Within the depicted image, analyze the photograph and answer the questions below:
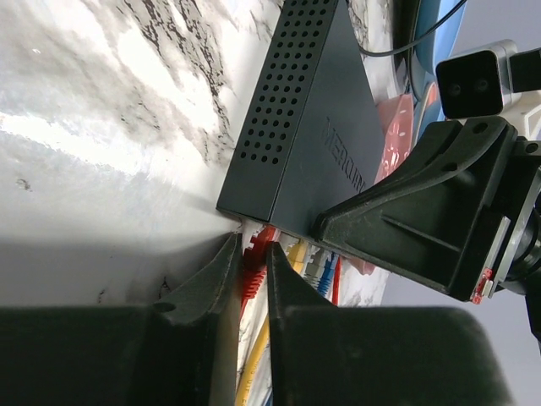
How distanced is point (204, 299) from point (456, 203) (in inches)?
6.16

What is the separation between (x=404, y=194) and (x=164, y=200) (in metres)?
0.12

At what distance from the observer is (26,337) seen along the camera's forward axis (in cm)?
3.2

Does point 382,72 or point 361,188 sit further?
point 382,72

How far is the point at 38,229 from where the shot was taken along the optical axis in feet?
0.25

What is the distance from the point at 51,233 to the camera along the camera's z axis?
0.258ft

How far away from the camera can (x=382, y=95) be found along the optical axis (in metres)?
0.34

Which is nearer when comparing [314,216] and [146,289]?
[146,289]

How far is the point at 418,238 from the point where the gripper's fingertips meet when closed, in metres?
0.09

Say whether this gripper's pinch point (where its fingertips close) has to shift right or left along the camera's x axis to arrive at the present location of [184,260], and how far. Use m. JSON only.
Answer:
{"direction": "left", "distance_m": 0.027}

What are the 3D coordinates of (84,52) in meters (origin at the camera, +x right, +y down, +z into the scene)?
(-0.044, -0.036, 0.076)

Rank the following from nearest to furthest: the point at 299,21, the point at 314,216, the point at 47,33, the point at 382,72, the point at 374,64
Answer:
the point at 47,33 < the point at 299,21 < the point at 314,216 < the point at 374,64 < the point at 382,72

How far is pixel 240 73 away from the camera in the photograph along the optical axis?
0.13 meters

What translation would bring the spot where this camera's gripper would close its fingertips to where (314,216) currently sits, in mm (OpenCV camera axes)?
(27, -14, 12)

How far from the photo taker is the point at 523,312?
27.13 inches

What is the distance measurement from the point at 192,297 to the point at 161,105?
0.06m

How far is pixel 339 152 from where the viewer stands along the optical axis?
173 millimetres

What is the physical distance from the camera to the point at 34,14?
0.07m

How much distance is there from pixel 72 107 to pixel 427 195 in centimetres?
16.5

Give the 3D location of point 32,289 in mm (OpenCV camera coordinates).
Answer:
(-57, 20, 78)

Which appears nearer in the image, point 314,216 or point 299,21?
point 299,21

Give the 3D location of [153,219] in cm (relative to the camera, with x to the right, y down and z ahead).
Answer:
(-3.8, 0.4, 10.6)

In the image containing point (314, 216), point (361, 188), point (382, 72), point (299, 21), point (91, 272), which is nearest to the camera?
point (91, 272)

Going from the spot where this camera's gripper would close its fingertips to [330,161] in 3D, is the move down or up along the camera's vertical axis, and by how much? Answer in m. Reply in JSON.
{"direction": "up", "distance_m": 0.042}

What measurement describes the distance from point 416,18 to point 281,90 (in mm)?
236

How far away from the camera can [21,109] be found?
0.07m

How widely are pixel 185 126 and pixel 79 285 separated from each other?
0.187ft
